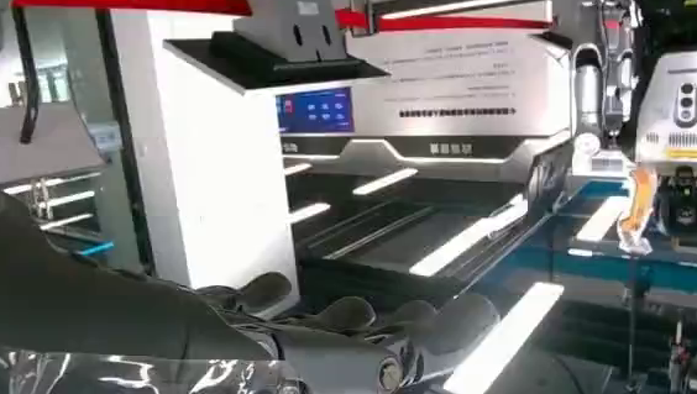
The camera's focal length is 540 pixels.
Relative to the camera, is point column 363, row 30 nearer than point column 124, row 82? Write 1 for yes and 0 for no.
1

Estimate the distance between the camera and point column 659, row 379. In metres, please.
Approximately 1.94 meters.

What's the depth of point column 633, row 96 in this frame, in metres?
Maybe 1.67 meters.

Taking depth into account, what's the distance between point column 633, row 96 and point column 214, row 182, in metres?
My estimate is 2.58 meters.

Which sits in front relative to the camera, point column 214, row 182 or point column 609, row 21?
Point column 609, row 21 is nearer the lens.

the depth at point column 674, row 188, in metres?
About 1.76 meters from the camera.

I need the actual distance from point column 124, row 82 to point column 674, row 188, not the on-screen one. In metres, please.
3.08 meters

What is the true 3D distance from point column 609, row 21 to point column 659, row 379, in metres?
~1.30 meters

